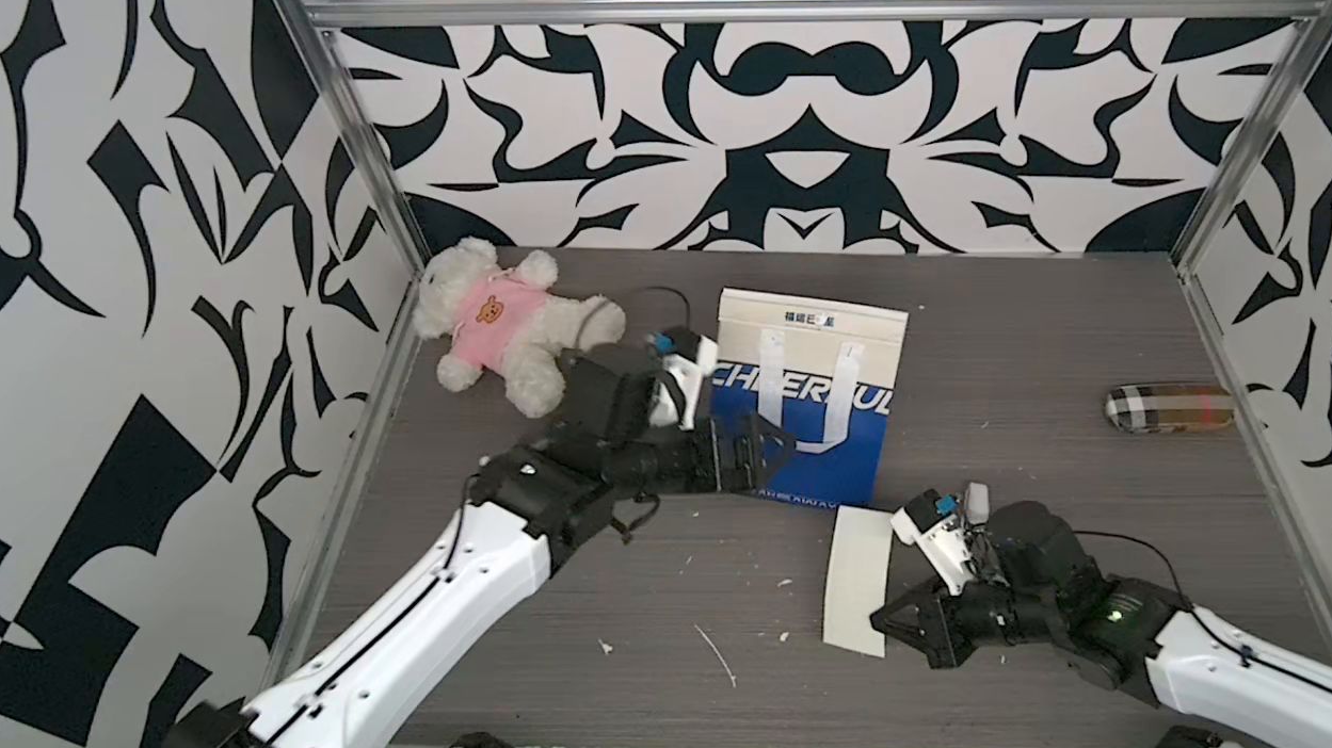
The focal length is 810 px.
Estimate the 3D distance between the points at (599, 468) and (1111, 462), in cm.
70.8
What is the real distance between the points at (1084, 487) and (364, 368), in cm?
98.5
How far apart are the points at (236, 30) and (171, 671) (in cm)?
66.0
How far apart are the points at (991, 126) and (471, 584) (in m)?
0.889
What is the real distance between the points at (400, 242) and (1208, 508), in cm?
118.0
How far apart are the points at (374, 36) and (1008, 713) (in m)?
1.060
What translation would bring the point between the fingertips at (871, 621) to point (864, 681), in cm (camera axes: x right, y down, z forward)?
-0.1, 8.2, 5.6
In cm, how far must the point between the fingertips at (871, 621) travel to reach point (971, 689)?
14.8
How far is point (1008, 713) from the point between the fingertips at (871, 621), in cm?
18.2
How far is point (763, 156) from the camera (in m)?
1.137
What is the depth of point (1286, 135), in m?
1.058
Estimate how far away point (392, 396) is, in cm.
110.7
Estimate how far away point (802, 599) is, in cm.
90.5
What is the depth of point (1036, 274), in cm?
125.3
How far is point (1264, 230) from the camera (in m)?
1.095
